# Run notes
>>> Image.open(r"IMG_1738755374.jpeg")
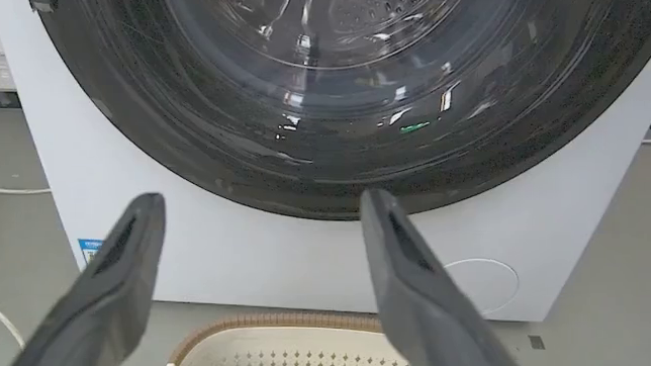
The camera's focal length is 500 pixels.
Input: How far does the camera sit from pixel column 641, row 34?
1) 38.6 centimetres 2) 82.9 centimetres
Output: 1
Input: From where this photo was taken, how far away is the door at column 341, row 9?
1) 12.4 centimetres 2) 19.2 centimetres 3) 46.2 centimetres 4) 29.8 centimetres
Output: 3
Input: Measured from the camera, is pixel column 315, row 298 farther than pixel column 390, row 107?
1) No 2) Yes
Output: 2
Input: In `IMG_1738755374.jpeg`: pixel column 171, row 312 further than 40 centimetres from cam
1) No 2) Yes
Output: 2
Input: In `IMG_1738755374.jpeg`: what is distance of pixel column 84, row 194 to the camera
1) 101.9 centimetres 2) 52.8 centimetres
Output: 2
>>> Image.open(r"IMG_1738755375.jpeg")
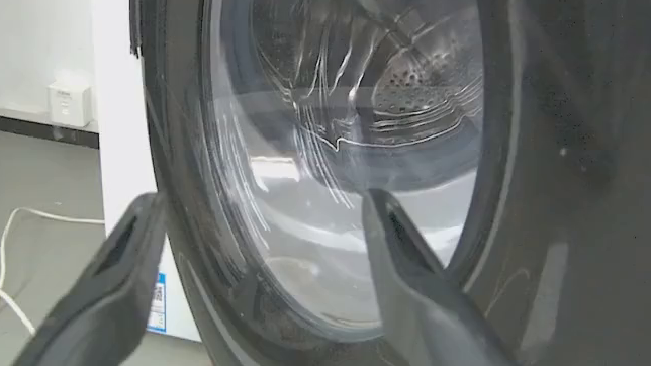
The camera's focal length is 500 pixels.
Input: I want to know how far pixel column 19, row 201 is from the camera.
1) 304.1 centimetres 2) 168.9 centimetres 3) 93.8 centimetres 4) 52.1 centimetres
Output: 3
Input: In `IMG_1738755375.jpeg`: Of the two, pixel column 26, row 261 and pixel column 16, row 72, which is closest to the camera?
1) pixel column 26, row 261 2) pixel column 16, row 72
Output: 1
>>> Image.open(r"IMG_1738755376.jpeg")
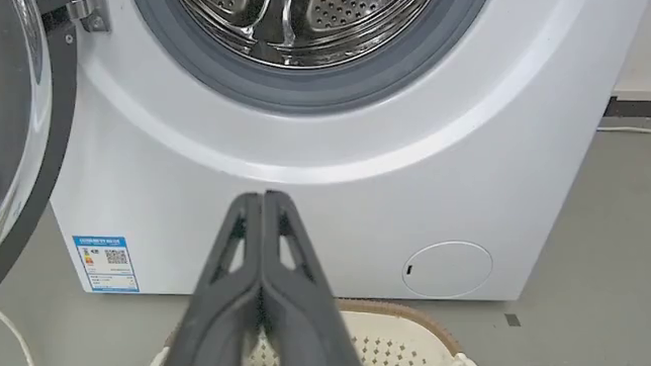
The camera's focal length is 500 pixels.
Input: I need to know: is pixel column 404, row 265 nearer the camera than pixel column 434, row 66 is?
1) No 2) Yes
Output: 1
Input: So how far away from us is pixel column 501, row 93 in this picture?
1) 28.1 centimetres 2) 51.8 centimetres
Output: 2
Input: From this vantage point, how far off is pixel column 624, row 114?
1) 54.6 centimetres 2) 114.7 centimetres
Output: 2
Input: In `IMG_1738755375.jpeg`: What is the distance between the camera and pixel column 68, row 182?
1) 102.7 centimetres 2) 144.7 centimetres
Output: 1
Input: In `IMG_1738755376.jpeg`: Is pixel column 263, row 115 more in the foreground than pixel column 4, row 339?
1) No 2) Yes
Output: 2
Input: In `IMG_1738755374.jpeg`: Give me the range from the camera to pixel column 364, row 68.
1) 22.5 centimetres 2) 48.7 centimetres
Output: 2
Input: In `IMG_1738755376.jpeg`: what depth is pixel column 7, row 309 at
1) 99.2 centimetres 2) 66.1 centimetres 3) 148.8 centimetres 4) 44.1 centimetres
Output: 2
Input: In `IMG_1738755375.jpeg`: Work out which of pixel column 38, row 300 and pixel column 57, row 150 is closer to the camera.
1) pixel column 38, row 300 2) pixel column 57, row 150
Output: 1
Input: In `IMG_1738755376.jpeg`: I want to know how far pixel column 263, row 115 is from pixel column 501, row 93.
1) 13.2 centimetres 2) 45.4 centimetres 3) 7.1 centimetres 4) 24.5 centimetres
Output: 4
